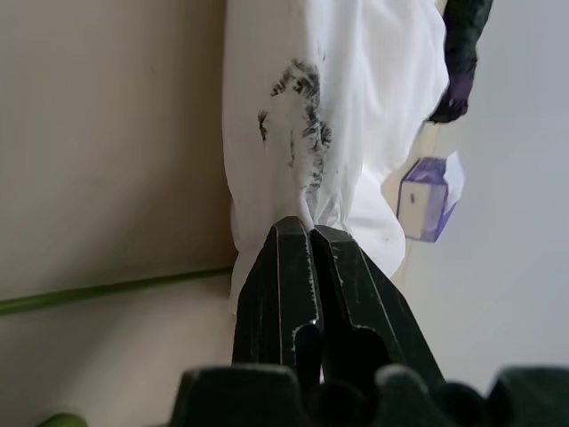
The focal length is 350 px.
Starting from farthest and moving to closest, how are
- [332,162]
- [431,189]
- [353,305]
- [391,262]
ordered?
[431,189] > [391,262] > [332,162] > [353,305]

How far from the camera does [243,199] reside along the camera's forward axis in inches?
4.20

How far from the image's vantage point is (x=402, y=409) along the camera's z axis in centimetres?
4.8

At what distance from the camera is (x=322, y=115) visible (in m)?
0.078

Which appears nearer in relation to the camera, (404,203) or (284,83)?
(284,83)

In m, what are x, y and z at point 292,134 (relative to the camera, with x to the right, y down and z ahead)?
(0.003, -0.017, 0.080)

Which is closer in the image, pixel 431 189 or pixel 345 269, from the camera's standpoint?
pixel 345 269

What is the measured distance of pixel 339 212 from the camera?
3.85 inches

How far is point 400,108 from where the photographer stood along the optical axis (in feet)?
0.529

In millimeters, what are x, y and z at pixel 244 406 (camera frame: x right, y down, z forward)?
(-5, 25, 45)

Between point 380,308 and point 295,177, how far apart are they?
3.6cm

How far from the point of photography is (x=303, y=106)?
77 mm

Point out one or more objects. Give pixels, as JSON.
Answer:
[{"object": "wire hanger", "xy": [116, 287]}]

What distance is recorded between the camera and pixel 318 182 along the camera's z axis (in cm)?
8.5

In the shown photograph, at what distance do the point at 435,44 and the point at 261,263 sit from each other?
0.158 metres

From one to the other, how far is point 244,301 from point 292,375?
1.9cm

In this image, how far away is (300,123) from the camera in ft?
0.257

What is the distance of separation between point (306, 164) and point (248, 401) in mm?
52
